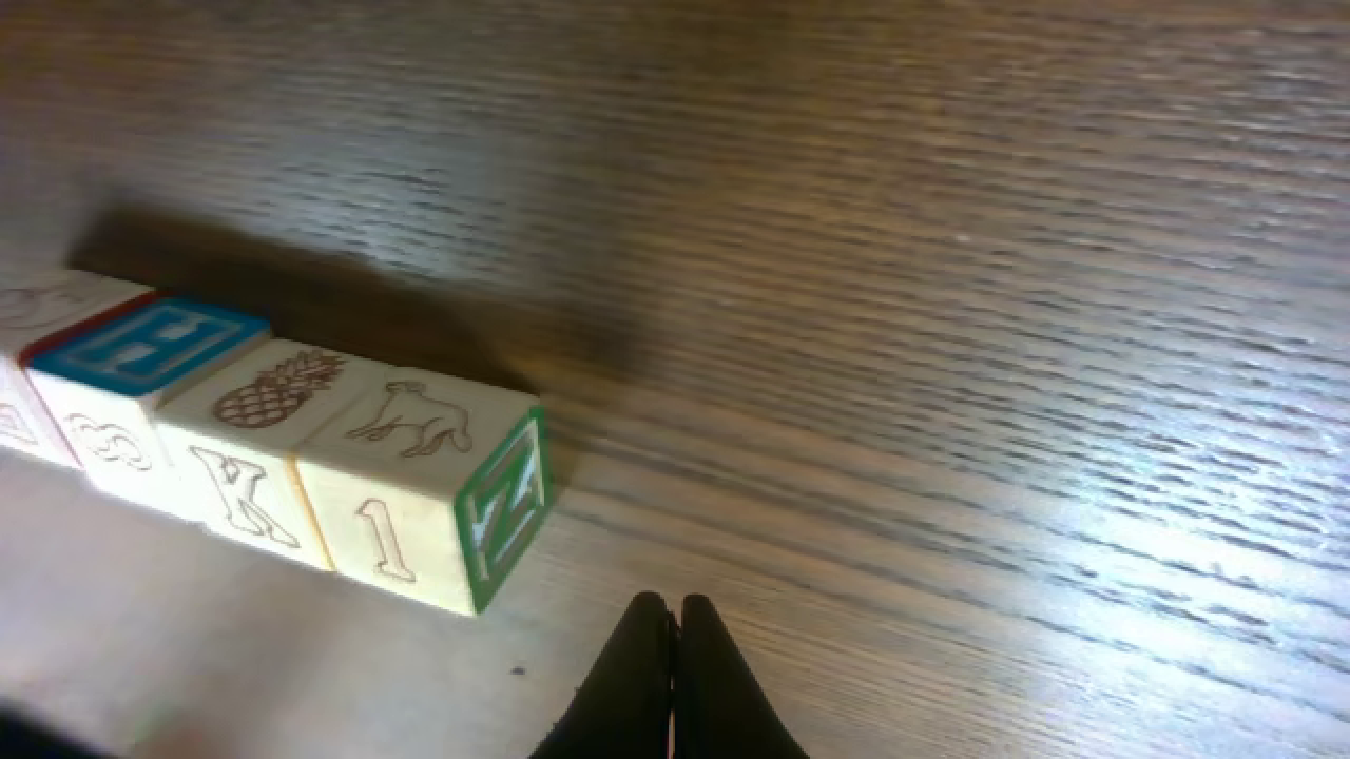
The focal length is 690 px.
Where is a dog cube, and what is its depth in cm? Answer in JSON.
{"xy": [425, 466], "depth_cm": 10.8}
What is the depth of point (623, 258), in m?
0.104
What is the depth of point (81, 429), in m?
0.125
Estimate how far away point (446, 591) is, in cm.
11.3
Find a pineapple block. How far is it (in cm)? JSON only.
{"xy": [237, 424], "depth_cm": 11.4}
